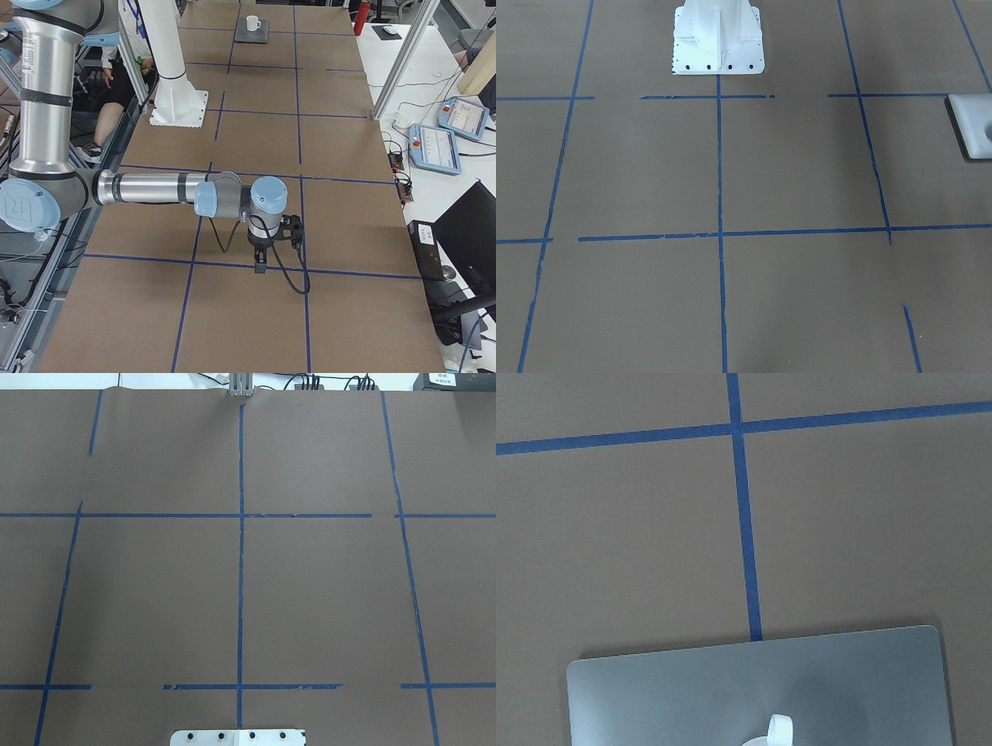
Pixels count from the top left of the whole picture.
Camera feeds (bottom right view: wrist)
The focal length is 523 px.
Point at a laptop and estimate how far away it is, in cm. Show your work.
Pixel: (648, 719)
Opposite edges: (571, 743), (949, 714)
Apparent size = √((949 - 571)² + (743 - 714)²) = 379 px
Physical size ≈ 29.2 cm
Distance = focal length × physical size / apparent size = 523 × 29.2 / 379 = 40.3 cm
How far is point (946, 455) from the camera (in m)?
0.43
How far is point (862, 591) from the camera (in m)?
0.42
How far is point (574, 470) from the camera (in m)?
0.42
